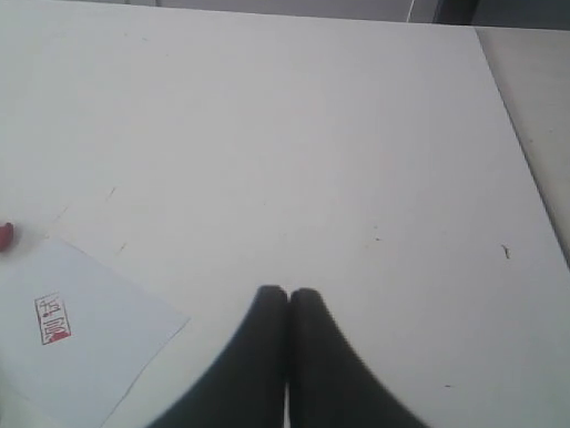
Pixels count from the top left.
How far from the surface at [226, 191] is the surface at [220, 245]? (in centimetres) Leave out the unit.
6.1
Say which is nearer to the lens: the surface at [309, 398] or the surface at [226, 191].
surface at [309, 398]
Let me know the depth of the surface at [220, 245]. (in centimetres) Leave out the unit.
47.4
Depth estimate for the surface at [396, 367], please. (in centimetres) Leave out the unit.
41.5
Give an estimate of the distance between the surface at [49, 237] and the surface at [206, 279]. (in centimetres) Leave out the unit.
14.3
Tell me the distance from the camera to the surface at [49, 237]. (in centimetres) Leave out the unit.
47.5
